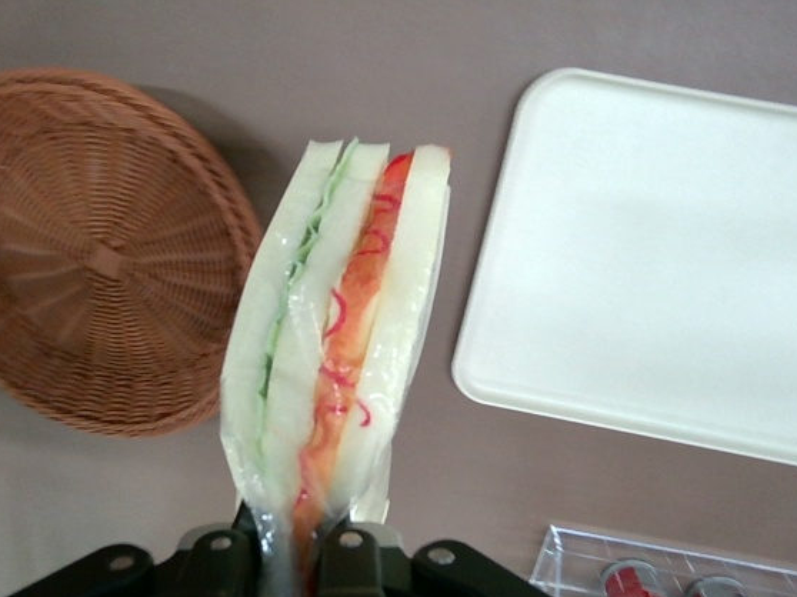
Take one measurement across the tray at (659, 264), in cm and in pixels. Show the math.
Real size: about 27.2 cm
Edge pixels: (630, 432), (698, 90)
Size in the image = sqrt((698 - 630)^2 + (432 - 90)^2) = 349 px
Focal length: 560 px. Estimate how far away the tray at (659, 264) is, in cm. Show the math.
Depth = focal length * real size / size in the image = 560 * 27.2 / 349 = 43.6 cm
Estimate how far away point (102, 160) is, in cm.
42.5
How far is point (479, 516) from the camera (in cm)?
53.6
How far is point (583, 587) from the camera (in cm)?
55.3
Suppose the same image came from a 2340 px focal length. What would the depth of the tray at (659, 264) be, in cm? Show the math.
Depth = focal length * real size / size in the image = 2340 * 27.2 / 349 = 182.4 cm
